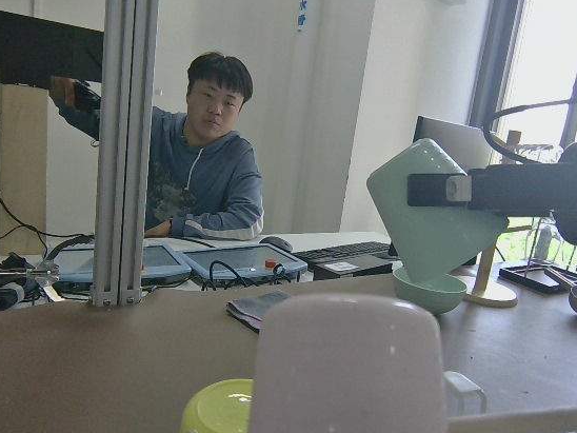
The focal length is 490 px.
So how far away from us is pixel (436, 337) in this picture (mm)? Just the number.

130

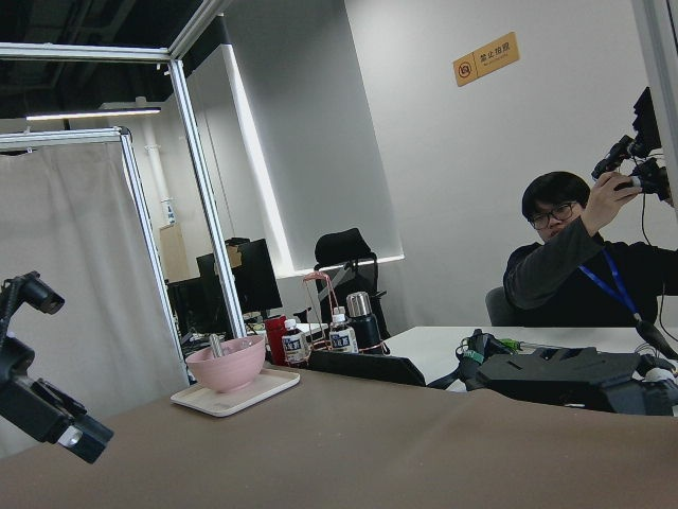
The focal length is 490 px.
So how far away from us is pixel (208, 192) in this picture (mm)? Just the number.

1394

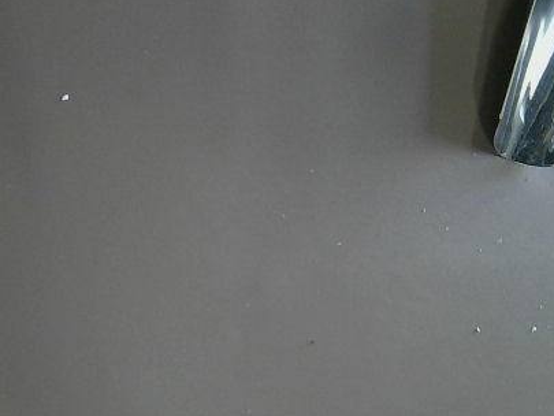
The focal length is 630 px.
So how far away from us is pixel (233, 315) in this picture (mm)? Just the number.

340

